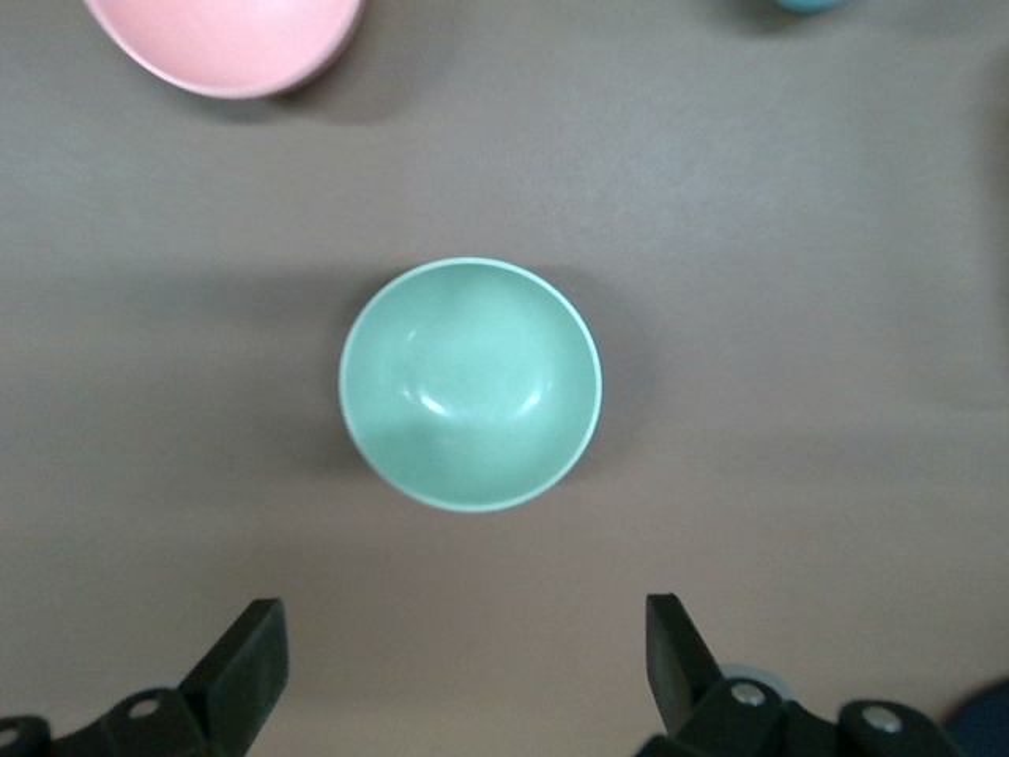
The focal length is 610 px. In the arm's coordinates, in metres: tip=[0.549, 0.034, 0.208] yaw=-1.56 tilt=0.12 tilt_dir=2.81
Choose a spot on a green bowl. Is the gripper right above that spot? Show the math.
Green bowl: pixel (470, 377)
Going straight down, the gripper lands at: (500, 406)
Error right in the image ≈ -0.018 m
Error up in the image ≈ 0.016 m
Image right, in the arm's axes = (cos(yaw), sin(yaw)) = (cos(-1.56), sin(-1.56)) = (0.011, -1.000)
Image up, in the arm's axes = (-sin(yaw), cos(yaw)) = (1.000, 0.011)
Move = error right * image right + error up * image up = -0.018 * (0.011, -1.000) + 0.016 * (1.000, 0.011) = (0.016, 0.018) m
New position = tip + move = (0.549, 0.034) + (0.016, 0.018) = (0.565, 0.052) m
Distance to move = sqrt(0.016^2 + 0.018^2) = 0.024 m
Lined up (within 0.02 m)? 0.024 >= 0.02, so no
